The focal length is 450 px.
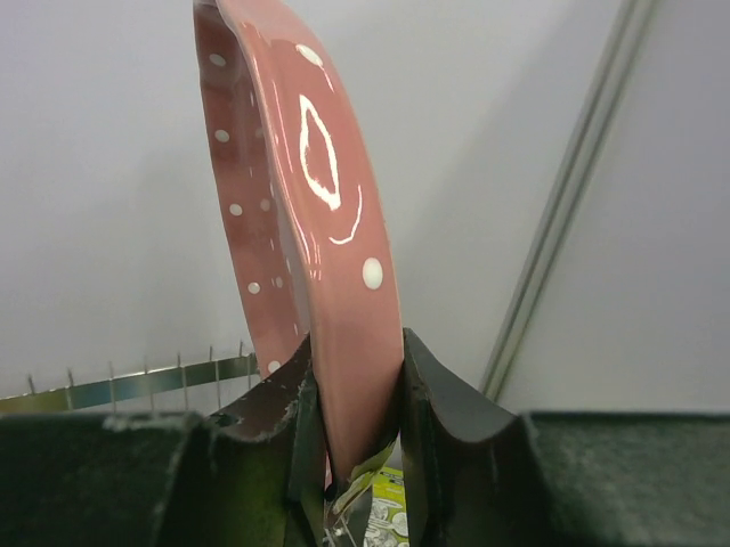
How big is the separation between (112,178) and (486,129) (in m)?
0.379

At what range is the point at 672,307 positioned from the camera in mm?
505

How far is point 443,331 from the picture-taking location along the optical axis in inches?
25.62

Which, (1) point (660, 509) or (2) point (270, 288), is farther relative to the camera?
(2) point (270, 288)

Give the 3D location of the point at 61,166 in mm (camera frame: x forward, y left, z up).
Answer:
(329, 230, 83)

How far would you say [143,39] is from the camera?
0.316 metres

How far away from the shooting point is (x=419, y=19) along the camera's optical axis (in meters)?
0.405

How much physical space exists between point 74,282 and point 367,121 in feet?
0.978

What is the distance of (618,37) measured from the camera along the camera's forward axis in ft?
1.664

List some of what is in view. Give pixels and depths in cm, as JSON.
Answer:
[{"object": "pink plate", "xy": [298, 239], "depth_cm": 9.3}]

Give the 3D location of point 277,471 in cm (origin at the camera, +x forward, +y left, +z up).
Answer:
(6.1, 1.3, -2.6)

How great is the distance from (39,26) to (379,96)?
262 millimetres

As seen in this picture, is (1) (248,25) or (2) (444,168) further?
(2) (444,168)

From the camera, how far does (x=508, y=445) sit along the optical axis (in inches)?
1.56

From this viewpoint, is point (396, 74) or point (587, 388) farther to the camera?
point (587, 388)

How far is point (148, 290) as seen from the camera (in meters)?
0.409

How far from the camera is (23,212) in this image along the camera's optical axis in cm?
33.3

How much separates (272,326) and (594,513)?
0.680ft
